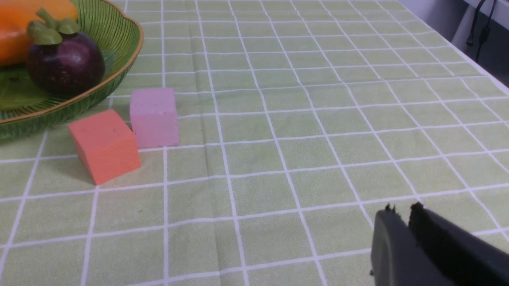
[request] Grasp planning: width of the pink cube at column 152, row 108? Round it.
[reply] 4 cm or so.
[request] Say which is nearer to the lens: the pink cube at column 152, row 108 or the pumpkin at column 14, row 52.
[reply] Looks like the pink cube.
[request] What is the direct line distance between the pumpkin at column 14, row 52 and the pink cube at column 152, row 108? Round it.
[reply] Approximately 17 cm.
